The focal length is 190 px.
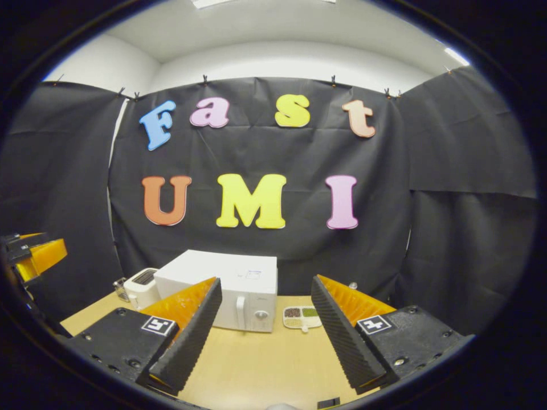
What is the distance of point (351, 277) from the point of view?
892 mm

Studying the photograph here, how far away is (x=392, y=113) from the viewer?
838 mm

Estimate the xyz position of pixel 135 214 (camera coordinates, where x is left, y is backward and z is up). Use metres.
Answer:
(0.752, -0.790, -0.054)

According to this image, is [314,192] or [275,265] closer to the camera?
[275,265]

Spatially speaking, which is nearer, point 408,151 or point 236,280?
point 236,280

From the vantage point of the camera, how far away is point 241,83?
0.855m

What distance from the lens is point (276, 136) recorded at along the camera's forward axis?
0.890m

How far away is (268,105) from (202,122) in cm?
38.3

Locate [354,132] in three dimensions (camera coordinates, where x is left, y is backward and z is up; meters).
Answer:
(-0.456, -0.866, 0.455)

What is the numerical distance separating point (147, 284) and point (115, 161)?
0.789 m

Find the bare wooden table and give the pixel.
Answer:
(247,364)

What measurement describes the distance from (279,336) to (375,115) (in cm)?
133.8

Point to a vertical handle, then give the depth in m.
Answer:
[240,312], 0.463 m

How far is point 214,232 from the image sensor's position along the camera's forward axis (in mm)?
930

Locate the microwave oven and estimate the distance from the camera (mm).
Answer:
(236, 279), 533 mm

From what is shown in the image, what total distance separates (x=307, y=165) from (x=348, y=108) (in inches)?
19.52

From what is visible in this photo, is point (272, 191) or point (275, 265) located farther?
point (272, 191)

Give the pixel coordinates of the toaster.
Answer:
[141, 287]

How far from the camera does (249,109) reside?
2.873 ft

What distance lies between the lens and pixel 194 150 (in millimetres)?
891

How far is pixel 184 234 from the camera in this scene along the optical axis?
0.901 m
